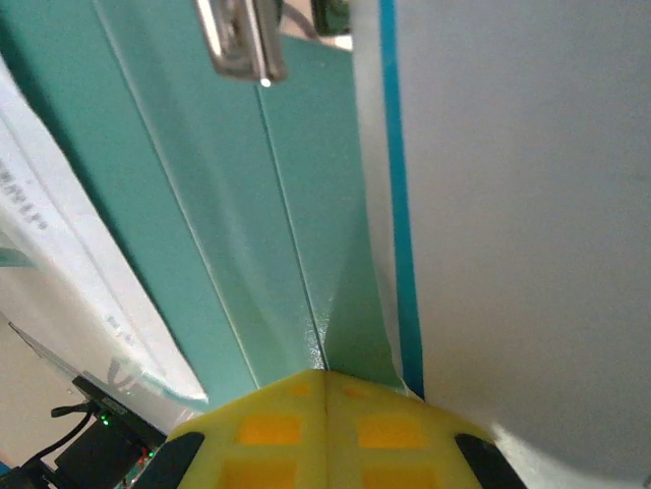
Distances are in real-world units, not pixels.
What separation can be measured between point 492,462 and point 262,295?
53 mm

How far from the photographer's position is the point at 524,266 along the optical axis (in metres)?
0.05

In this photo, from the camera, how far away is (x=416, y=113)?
48 mm

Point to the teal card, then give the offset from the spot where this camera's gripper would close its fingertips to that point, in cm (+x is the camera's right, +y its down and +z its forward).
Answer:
(203, 183), offset (-2.5, -4.6, -1.5)

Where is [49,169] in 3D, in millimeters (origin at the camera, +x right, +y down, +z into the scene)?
(-73, -20, 106)

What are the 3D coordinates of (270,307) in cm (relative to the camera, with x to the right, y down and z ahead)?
(-1.2, 1.4, 9.0)

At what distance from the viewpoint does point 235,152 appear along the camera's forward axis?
69 mm

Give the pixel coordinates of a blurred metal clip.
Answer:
(239, 36)

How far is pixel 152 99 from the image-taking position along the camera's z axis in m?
0.07

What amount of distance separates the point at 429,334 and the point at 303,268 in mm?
26

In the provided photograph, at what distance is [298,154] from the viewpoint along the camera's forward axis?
0.06 metres

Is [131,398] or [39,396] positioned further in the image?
[39,396]

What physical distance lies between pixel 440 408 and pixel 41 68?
4.27 inches

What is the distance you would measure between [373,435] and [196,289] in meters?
0.06

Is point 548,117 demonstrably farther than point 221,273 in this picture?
No

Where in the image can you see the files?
(61,255)

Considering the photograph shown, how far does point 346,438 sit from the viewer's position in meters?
0.06

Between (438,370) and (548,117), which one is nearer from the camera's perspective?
(548,117)

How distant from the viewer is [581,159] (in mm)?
40

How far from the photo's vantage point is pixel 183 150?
0.251ft

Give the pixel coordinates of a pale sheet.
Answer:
(529,204)
